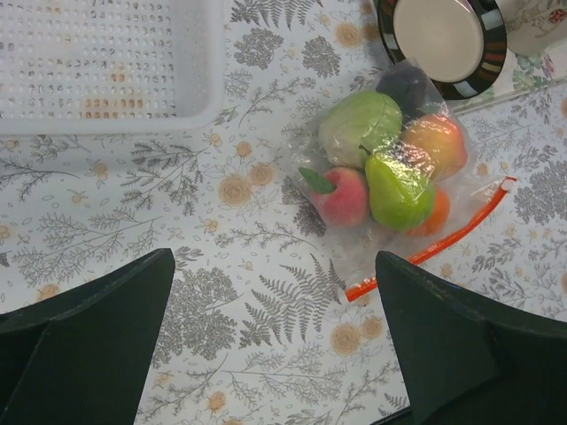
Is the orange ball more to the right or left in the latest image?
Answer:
right
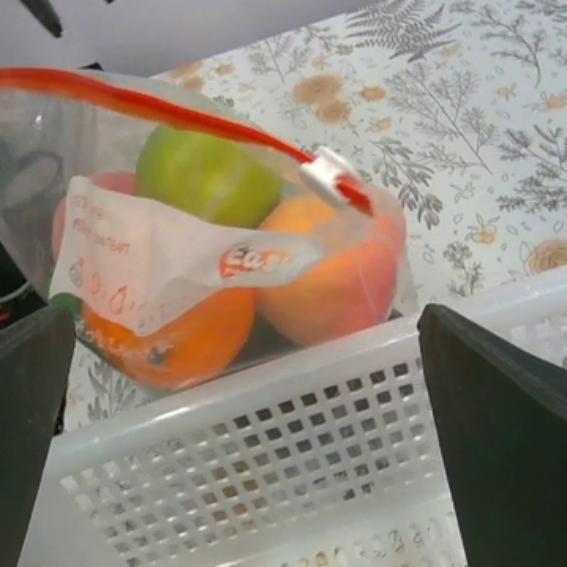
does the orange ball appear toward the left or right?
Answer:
left
